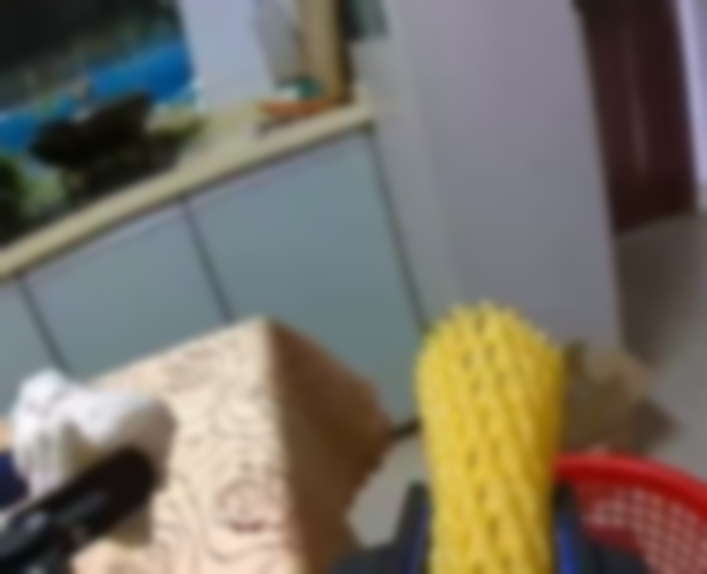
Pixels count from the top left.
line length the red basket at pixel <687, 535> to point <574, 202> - 0.836 m.
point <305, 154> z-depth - 1.174 m.
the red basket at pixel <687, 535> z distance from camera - 0.290 m.
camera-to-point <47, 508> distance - 0.144 m.
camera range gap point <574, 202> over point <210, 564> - 0.702 m.
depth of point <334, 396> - 0.703 m.
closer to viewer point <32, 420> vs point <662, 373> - Point <32, 420>.
